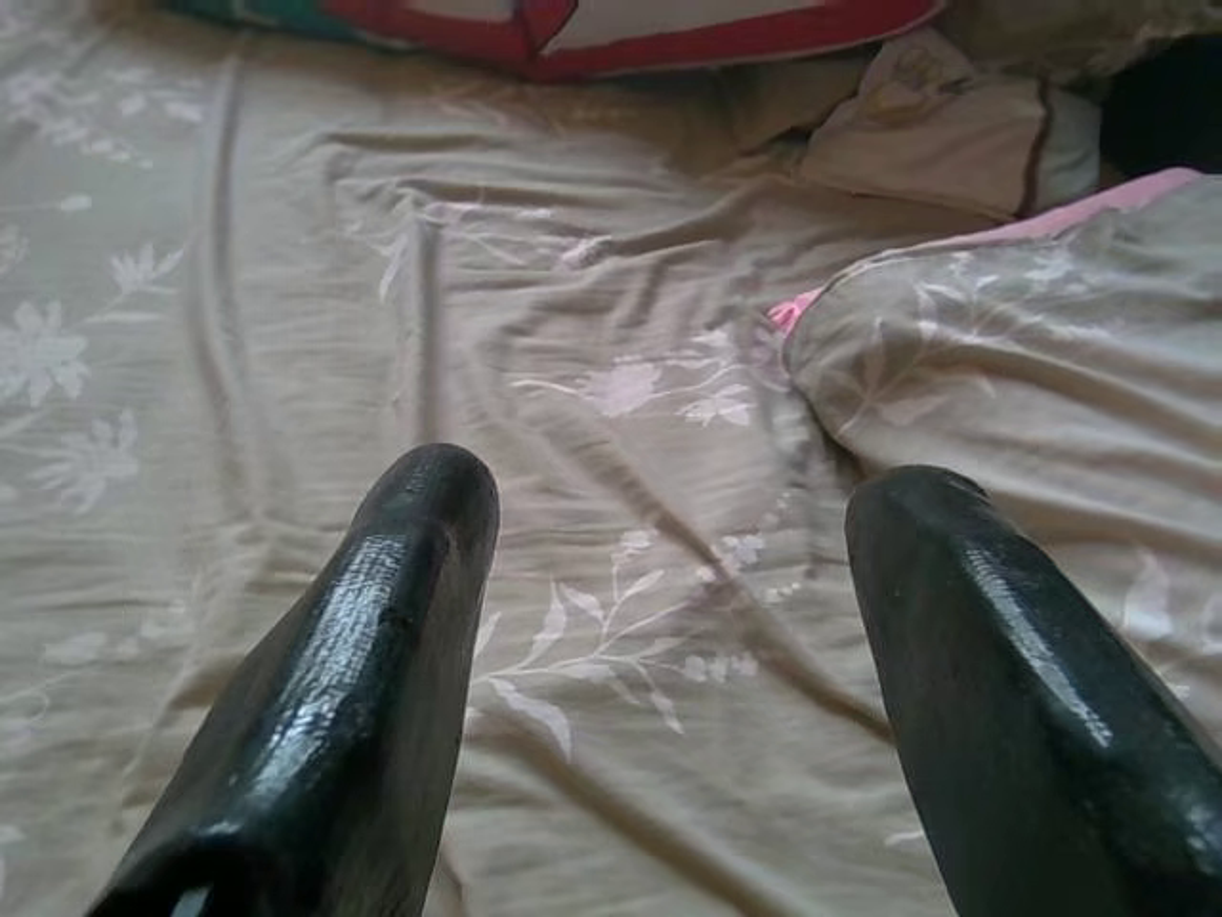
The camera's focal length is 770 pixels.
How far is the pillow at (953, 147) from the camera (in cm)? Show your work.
Physical span ~ 14.4 cm
Opposite edges: (943, 204), (969, 64)
Apparent span = sqrt((969 - 943)**2 + (204 - 64)**2) = 142 px
Depth = focal length * physical span / apparent span = 770 * 14.4 / 142 = 78.1 cm
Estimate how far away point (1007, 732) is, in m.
0.064
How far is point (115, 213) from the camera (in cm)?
57.4
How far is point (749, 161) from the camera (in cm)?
75.0
